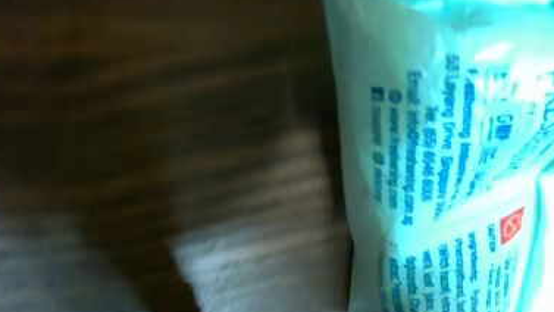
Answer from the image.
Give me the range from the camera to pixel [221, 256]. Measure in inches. 3.5 inches
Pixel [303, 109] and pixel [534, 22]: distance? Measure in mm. 38 millimetres
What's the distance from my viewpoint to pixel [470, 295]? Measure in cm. 9.4 centimetres
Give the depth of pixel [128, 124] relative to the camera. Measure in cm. 7.3 centimetres
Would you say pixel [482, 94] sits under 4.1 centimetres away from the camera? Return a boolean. false
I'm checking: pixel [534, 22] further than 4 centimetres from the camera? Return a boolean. true
